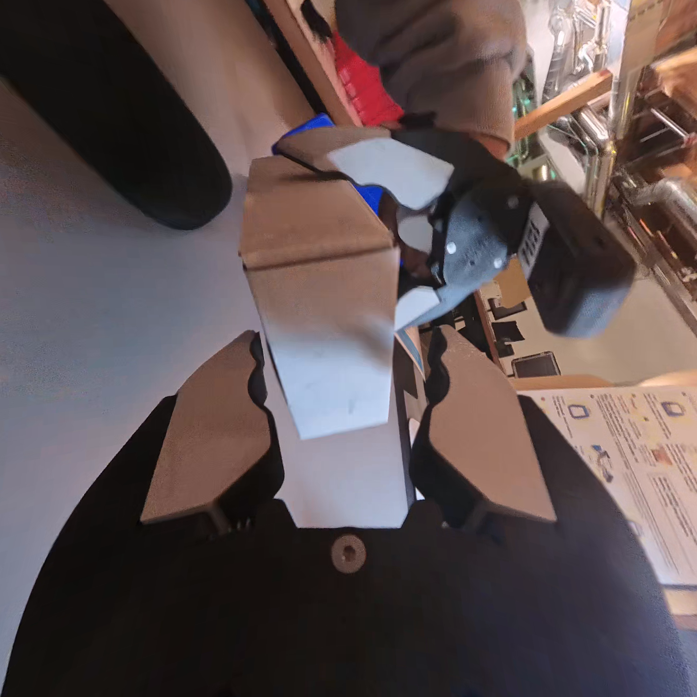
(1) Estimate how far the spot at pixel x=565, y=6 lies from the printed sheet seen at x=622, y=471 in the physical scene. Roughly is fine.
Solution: approx. 629 centimetres
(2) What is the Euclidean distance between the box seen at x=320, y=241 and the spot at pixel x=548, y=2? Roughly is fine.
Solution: approx. 691 centimetres
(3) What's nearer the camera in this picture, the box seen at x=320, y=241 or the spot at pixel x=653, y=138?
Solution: the box seen at x=320, y=241
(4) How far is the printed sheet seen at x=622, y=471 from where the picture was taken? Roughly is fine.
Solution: approx. 46 centimetres
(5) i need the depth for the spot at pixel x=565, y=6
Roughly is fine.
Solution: approx. 386 centimetres
